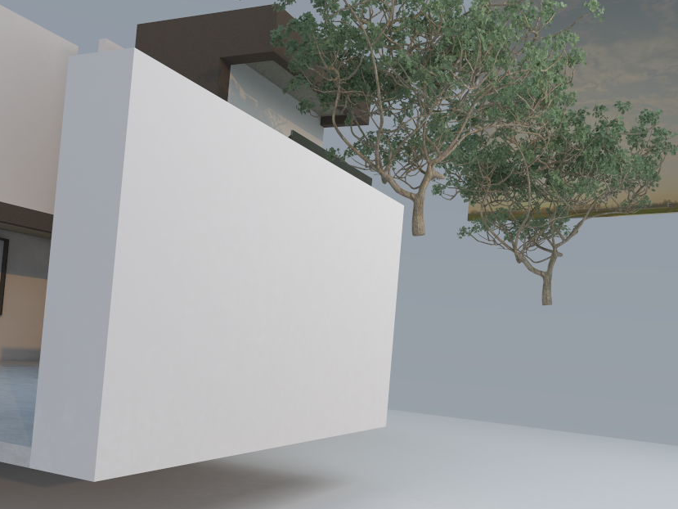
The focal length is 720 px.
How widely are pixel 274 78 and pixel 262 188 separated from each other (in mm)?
8035

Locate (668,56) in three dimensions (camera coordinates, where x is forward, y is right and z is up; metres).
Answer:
(19.47, 8.62, 5.16)

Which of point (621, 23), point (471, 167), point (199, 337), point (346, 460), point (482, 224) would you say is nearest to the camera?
point (199, 337)

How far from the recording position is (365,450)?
9.94m

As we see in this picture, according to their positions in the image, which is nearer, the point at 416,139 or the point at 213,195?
the point at 213,195

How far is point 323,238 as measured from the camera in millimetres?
6122

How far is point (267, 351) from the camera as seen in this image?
5.33 metres

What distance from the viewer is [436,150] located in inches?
393

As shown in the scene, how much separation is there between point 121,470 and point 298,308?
2151 mm

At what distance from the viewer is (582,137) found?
13532 mm

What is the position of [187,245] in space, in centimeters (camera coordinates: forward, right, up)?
(448, -93, 6)

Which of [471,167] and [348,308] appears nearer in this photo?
[348,308]

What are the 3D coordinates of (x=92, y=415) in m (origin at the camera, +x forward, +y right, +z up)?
(3.83, -1.33, -0.87)

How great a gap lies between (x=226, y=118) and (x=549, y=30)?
19.2m

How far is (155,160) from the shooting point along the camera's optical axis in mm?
4209

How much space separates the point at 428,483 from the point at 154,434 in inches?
177

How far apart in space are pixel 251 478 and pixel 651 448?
891 cm

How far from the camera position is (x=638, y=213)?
19.3m

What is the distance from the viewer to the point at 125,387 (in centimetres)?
399

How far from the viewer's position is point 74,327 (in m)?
3.97

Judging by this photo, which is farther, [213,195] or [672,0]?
[672,0]

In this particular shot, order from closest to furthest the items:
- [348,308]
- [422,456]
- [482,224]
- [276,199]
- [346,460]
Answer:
[276,199] < [348,308] < [346,460] < [422,456] < [482,224]

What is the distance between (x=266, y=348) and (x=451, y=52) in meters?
5.71
